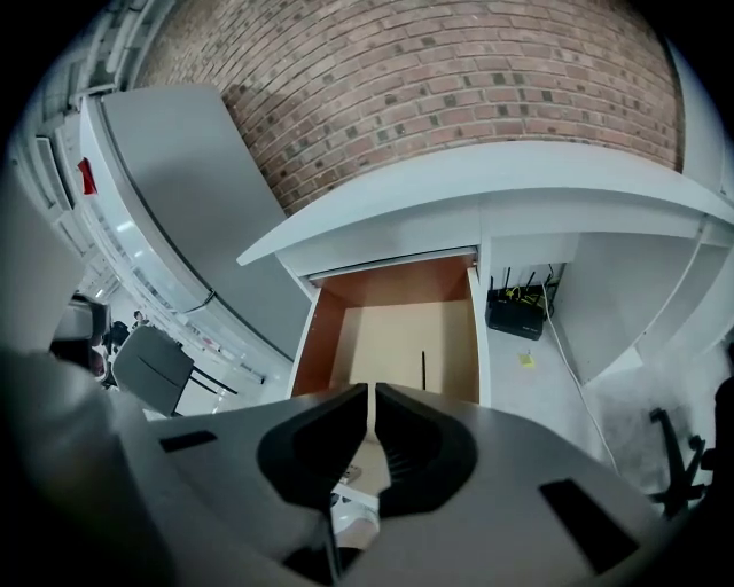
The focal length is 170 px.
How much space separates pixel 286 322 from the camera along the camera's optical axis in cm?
69.7

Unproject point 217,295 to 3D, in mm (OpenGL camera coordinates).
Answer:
(-486, 1, -441)

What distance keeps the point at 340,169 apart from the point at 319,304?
60.2 centimetres

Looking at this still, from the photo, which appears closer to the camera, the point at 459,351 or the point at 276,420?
the point at 276,420

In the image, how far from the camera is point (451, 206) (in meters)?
0.161

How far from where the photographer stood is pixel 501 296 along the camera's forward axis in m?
0.750

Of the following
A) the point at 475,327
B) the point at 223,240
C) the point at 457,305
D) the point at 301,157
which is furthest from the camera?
the point at 301,157

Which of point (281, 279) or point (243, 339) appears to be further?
point (281, 279)

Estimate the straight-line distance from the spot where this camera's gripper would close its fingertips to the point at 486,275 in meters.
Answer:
0.208

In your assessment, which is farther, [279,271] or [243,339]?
[279,271]

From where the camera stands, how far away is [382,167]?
579 mm

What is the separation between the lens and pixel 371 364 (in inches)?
12.78

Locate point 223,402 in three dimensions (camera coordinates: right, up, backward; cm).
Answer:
(-119.4, -86.9, -100.3)

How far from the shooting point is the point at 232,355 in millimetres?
839

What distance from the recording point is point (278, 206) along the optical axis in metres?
0.699

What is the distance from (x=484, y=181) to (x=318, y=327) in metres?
0.331

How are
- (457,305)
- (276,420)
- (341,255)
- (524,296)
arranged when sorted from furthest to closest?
(524,296) → (457,305) → (341,255) → (276,420)

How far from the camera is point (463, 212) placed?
16.0cm

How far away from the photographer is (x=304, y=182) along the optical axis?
674 mm

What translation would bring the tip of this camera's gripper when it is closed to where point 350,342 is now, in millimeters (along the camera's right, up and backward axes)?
(-38, -49, -263)

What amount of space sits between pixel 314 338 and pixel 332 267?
14.3 centimetres

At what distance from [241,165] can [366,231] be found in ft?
2.471

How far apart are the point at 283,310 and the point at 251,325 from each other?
16.3 cm

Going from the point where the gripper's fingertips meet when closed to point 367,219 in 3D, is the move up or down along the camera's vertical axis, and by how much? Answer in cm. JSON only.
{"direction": "up", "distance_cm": 14.5}

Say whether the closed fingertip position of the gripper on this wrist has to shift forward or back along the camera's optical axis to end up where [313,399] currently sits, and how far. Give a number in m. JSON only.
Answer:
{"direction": "back", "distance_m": 0.029}

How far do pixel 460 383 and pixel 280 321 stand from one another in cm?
67.6

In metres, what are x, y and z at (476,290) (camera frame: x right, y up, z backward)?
(0.144, 0.007, -0.214)
